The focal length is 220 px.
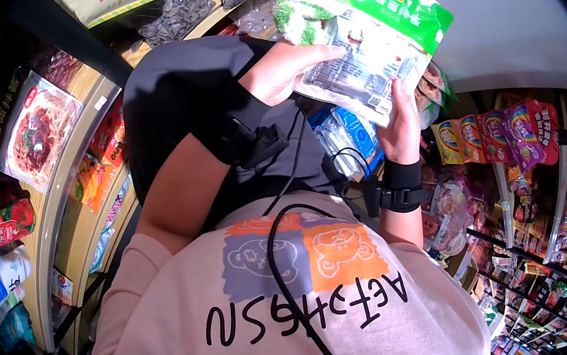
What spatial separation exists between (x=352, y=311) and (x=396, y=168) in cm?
23.0

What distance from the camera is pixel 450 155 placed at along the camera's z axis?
62.9 centimetres

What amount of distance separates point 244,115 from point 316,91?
9.3 cm

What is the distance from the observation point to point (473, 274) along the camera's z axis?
1458mm

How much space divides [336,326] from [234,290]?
9.2 cm

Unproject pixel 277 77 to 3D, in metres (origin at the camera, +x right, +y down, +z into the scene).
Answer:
(-0.006, -0.105, 0.212)

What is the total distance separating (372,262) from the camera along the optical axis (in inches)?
7.32

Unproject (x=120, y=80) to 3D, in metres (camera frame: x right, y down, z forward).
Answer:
(-0.250, -0.155, 0.241)

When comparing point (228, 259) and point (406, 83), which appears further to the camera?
point (406, 83)

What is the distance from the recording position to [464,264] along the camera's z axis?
126.8 cm

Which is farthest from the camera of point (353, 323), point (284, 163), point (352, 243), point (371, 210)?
point (284, 163)

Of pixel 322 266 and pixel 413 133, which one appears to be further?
pixel 413 133

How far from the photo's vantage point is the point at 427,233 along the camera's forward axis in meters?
0.768

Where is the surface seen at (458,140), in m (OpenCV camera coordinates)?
(0.609, -0.143, 0.574)

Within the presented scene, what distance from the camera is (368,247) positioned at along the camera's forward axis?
202mm

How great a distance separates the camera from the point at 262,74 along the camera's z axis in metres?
0.213

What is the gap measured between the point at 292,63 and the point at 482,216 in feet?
5.257

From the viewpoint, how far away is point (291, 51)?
20.4 cm

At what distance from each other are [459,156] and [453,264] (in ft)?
3.781

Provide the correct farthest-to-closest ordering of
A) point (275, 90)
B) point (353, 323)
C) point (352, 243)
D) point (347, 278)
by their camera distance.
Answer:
point (275, 90) → point (352, 243) → point (347, 278) → point (353, 323)

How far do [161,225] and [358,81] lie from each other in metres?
0.304

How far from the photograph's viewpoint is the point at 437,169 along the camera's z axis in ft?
2.718

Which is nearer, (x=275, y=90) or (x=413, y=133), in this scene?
(x=275, y=90)
